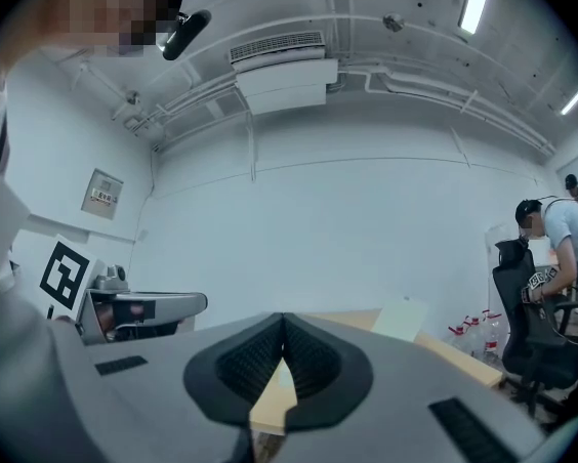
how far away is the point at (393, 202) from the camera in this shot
The camera is 128 centimetres from the point at (393, 202).
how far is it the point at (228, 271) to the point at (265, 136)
Approximately 163 centimetres.
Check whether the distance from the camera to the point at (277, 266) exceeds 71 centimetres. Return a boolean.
true
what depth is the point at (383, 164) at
Maybe 138 centimetres.
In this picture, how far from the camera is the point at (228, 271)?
139 centimetres or so.
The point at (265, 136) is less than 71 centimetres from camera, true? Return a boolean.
false
